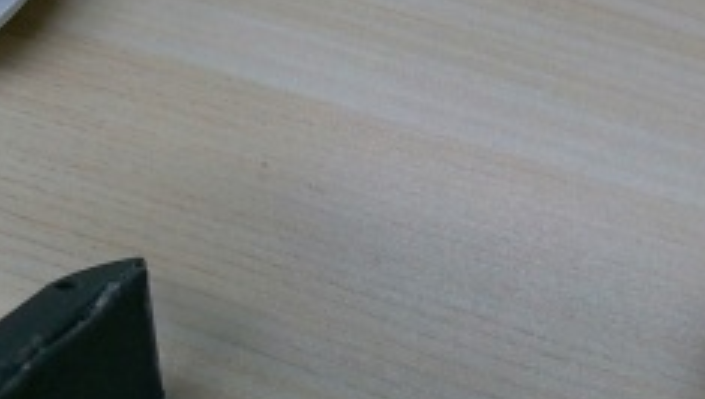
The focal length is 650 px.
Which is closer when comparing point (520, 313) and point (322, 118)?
point (520, 313)

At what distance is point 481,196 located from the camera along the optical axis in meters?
0.12

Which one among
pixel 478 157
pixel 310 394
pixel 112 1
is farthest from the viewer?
pixel 112 1

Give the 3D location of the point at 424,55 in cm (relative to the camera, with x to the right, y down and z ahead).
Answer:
(1.5, -3.0, 13.8)

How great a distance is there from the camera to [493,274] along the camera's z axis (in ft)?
0.37

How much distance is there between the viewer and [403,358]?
0.345 ft

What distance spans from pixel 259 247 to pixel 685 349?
7.5 centimetres

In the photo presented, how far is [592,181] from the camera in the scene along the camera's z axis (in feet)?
0.39

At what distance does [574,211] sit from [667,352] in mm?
29

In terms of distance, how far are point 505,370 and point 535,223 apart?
1.11 inches

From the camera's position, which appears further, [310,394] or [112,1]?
[112,1]

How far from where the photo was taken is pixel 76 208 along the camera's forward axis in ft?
0.41

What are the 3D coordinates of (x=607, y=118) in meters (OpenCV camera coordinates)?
(0.050, -0.016, 0.126)

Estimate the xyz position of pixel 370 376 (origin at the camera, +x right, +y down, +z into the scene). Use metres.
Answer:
(0.003, 0.029, 0.104)

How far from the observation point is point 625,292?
10.8cm

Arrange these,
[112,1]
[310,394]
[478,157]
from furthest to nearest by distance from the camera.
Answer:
[112,1] → [478,157] → [310,394]

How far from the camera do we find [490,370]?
0.10m

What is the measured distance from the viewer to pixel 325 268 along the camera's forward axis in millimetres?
114

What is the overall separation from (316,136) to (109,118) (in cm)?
4.2

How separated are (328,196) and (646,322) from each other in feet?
0.20

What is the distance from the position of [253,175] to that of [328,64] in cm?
3.0

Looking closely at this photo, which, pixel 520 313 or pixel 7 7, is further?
pixel 7 7

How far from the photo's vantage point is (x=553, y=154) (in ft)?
0.40
